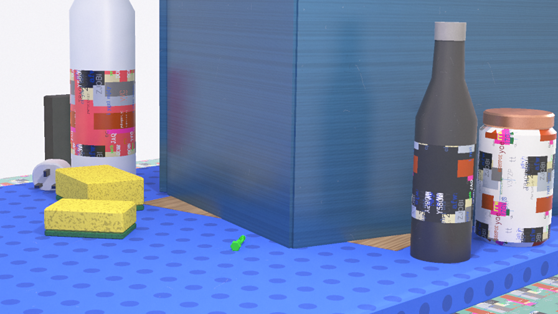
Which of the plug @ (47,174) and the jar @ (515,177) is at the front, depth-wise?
jar
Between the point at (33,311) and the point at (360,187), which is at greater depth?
point at (360,187)
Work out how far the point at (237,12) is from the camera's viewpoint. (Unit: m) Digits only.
1.051
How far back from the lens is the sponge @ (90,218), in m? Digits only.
1.010
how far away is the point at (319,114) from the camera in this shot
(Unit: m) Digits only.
0.977
